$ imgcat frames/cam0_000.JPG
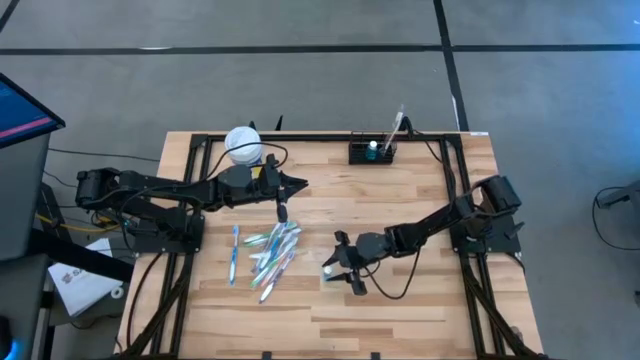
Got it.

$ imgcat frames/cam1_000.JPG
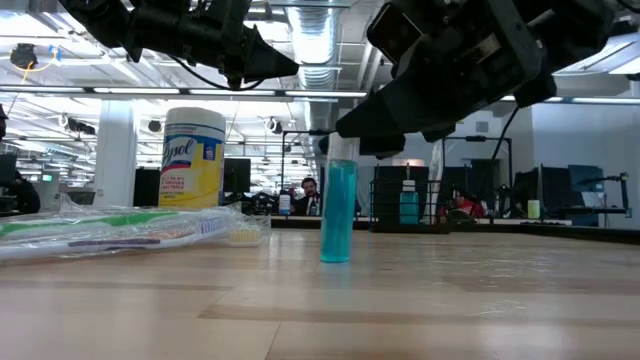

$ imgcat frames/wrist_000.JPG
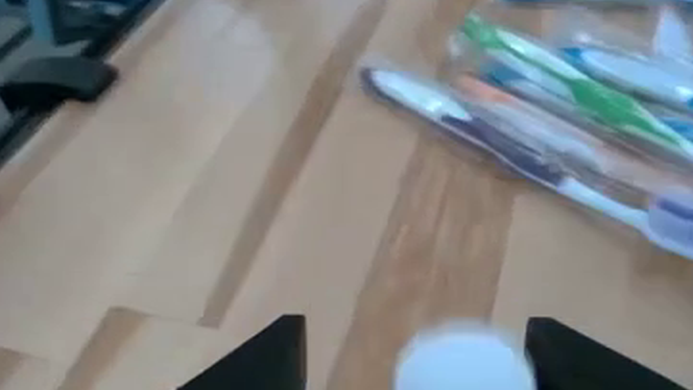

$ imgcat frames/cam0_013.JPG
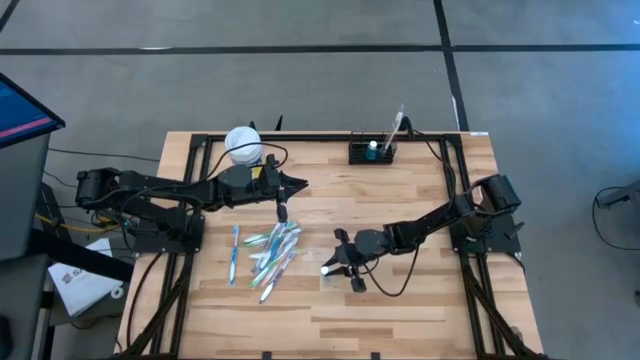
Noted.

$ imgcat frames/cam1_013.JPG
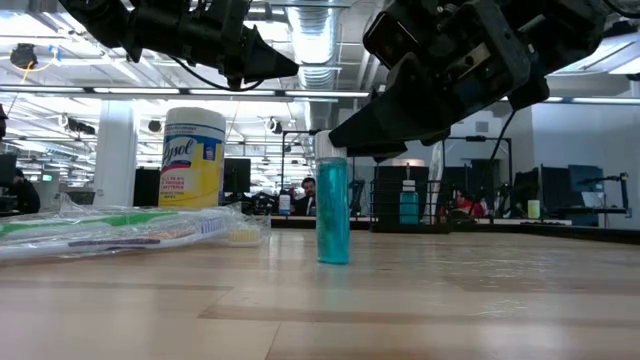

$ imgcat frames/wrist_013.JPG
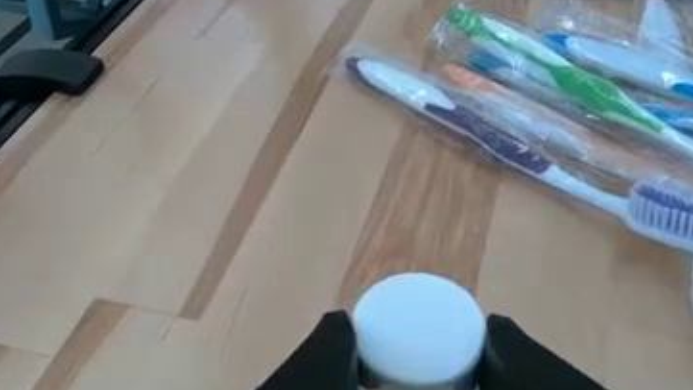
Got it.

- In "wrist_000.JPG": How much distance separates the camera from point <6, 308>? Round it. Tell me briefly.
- 9 in from the camera.
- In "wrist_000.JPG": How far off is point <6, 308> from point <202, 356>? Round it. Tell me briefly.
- ~3 in
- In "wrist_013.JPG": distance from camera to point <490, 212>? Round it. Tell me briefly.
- Looks like 9 in.
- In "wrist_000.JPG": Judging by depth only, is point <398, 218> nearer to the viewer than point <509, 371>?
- No.
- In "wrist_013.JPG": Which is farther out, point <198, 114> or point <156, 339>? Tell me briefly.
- point <198, 114>
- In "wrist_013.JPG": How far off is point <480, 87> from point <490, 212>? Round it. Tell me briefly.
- approx 3 in
